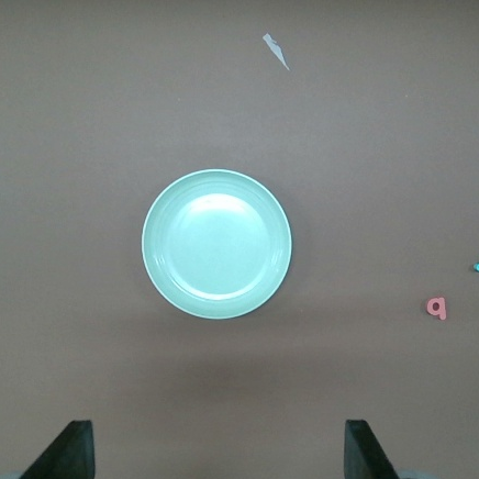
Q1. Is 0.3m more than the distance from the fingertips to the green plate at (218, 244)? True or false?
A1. false

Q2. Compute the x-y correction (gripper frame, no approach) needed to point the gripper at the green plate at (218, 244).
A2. 0.030m to the left, 0.058m up

